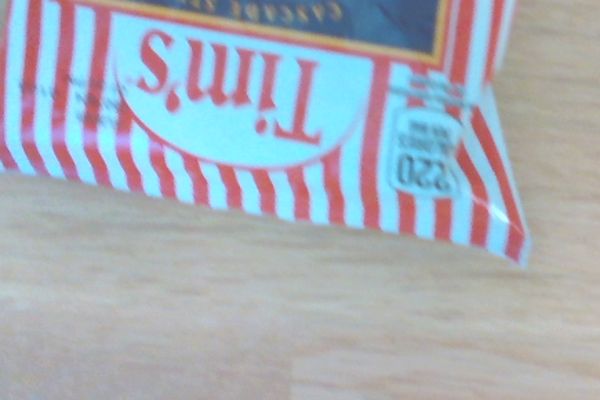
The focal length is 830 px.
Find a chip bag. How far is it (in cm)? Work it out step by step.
Pixel: (260, 11)
Edge pixels: (8, 10), (507, 40)
Apparent size = sqrt((507 - 8)^2 + (40 - 10)^2) = 500 px
Actual size ≈ 11.5 cm
Distance = focal length * actual size / apparent size = 830 * 11.5 / 500 = 19.1 cm
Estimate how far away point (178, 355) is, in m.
0.209
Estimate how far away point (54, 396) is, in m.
0.208
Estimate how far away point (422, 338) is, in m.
0.208
